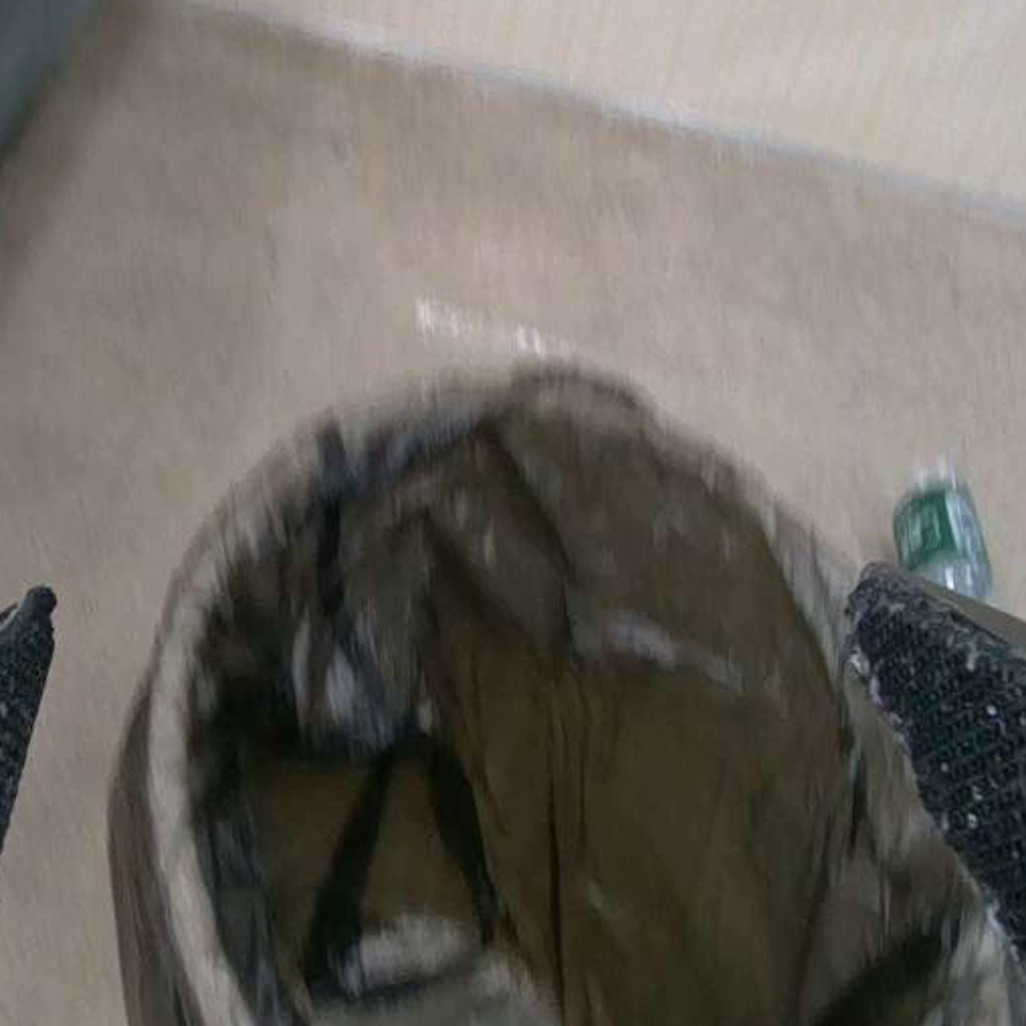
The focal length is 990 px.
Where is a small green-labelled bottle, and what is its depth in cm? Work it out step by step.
Position in the image: (944, 534)
Opposite edges: (896, 546), (982, 526)
Apparent size = sqrt((982 - 896)^2 + (546 - 526)^2) = 88 px
Actual size ≈ 6.0 cm
Distance from the camera = focal length * actual size / apparent size = 990 * 6.0 / 88 = 67.5 cm
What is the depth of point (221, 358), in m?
0.771
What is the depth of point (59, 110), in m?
0.930
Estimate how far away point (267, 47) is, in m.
1.073
